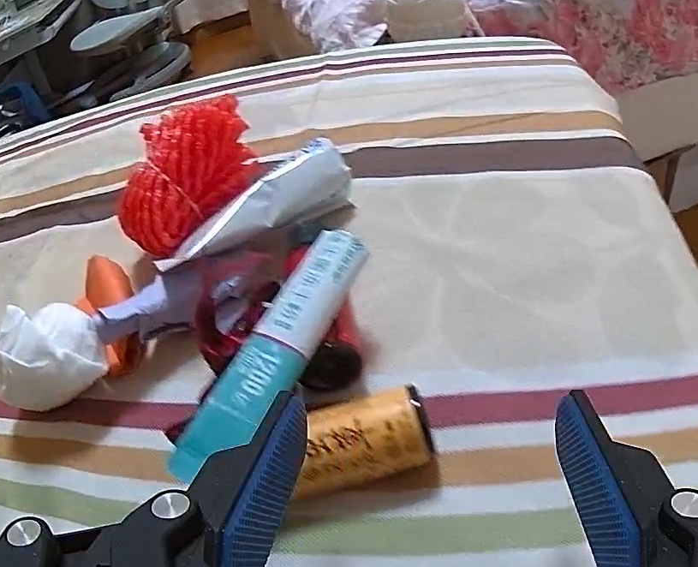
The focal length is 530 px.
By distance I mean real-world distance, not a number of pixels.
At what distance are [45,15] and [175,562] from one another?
220.4cm

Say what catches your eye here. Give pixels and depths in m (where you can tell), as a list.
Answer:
- yellow-brown can (363, 442): 0.138 m
- teal tube (276, 352): 0.152 m
- white wad (40, 352): 0.165 m
- orange-red foam net (181, 176)

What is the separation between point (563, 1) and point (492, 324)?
587mm

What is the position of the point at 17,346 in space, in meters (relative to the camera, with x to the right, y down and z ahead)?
(-0.123, 0.023, 0.165)

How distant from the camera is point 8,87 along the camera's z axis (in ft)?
5.39

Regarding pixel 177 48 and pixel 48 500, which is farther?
pixel 177 48

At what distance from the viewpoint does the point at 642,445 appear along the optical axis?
0.14 metres

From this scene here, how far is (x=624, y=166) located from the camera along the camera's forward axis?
23.2 centimetres

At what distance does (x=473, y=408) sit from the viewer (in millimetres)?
161

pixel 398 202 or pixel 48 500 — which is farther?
pixel 398 202

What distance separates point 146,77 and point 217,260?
2318 millimetres

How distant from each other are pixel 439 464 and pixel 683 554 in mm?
93

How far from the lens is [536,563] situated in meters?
0.12

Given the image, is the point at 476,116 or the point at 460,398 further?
the point at 476,116

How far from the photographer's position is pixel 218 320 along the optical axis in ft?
0.61

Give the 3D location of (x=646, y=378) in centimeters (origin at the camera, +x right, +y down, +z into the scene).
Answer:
(9.8, 3.3, 15.4)

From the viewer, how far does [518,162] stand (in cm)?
24.7

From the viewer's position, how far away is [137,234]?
224mm
